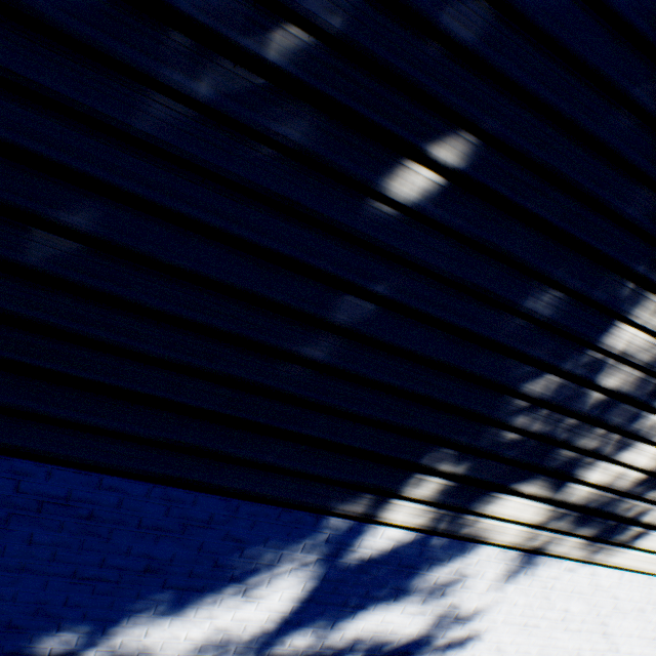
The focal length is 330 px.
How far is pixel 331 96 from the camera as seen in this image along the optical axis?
103cm

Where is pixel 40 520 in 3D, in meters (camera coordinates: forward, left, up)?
(1.28, 1.12, -0.75)

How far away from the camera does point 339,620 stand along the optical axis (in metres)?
1.76

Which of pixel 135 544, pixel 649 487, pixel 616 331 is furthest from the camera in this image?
pixel 649 487

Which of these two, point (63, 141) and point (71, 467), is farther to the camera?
point (71, 467)

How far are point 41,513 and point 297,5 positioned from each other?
6.47ft

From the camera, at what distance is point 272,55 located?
3.18ft

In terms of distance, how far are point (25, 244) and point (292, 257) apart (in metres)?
0.82

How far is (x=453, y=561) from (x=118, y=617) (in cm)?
166

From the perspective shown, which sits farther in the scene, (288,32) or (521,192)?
(521,192)

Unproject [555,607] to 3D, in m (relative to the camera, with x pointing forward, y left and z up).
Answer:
(2.09, -1.44, -1.78)

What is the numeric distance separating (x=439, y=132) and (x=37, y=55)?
1.18 meters

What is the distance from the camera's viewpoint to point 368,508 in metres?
1.56

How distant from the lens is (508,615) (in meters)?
2.02

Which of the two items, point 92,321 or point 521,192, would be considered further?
point 521,192

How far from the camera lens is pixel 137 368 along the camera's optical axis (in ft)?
3.85

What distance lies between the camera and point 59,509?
1.29 m

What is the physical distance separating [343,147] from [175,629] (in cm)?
225

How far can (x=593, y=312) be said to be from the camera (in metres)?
1.45

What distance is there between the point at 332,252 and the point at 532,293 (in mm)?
870

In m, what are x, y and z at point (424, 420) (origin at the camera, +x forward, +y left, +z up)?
(1.47, -0.43, -0.42)

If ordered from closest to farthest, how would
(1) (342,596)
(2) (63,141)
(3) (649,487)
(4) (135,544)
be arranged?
(2) (63,141)
(4) (135,544)
(1) (342,596)
(3) (649,487)

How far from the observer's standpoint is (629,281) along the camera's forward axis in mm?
1438
